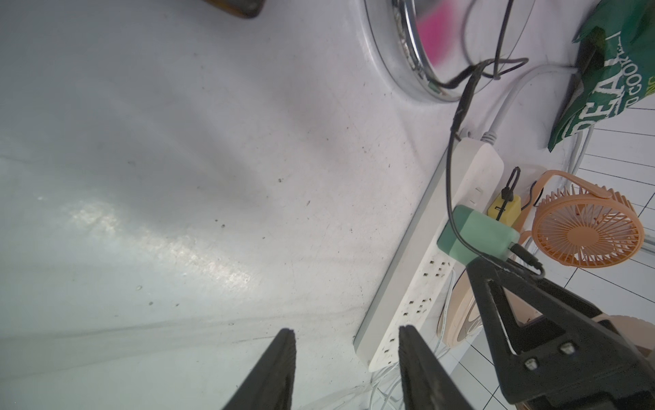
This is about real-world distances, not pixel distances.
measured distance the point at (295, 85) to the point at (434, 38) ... 8 cm
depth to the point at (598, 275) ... 58 cm
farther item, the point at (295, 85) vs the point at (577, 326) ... The point at (577, 326)
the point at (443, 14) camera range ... 13 cm
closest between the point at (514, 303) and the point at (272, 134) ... The point at (272, 134)
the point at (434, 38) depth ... 13 cm
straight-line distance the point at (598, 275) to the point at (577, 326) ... 70 cm
